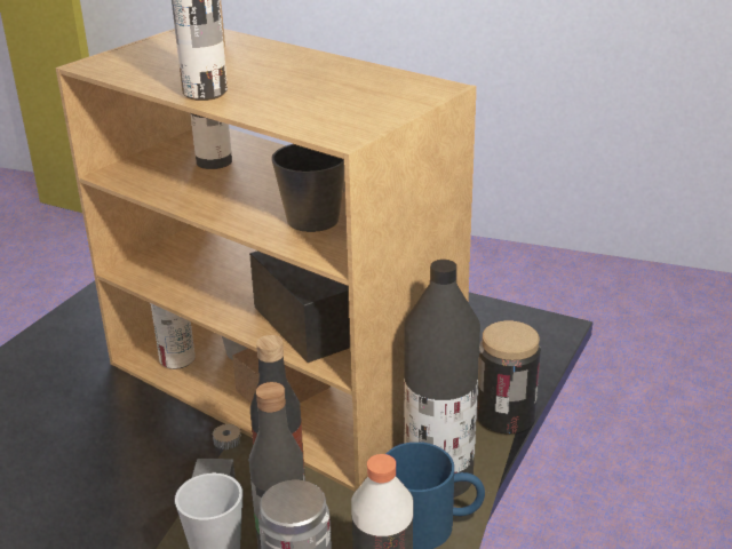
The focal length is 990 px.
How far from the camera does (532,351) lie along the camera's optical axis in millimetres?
1275

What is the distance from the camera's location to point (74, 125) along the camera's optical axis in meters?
1.302

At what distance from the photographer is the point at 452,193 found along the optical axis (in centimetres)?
120.2

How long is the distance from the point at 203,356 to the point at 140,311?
0.387 ft

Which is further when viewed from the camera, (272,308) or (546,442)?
(546,442)

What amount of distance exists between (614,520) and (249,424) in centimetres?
136.8

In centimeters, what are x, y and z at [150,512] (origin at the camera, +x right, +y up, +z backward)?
(-26.6, -29.4, -122.1)

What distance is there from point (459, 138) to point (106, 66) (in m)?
0.460

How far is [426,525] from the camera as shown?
113.8 cm

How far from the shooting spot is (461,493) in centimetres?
123.7

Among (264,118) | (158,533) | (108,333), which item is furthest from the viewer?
(108,333)

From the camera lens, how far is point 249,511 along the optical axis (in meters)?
1.219

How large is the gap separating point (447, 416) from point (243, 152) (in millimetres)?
491

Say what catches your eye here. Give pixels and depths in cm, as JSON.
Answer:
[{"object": "bottle", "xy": [443, 370], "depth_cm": 113.0}, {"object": "jar", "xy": [508, 376], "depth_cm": 128.1}, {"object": "cup", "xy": [309, 190], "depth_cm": 114.8}, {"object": "mug", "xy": [437, 501], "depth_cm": 112.5}]

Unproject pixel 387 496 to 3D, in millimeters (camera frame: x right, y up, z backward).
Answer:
(22, -232, -1030)

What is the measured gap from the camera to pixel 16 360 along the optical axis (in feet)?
4.943

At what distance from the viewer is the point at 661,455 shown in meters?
2.615

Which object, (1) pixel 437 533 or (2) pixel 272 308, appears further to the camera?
(2) pixel 272 308
